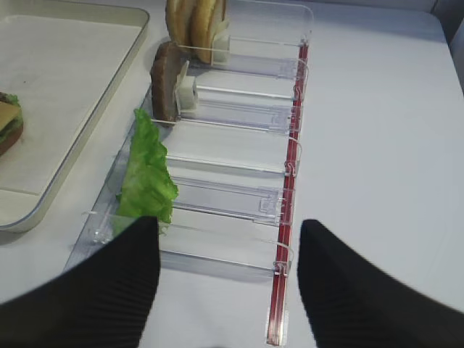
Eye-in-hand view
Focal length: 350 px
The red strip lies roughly 19.9 centimeters from the fingertips.
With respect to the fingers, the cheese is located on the left.
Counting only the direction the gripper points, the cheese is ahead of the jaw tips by 25.5 centimeters.
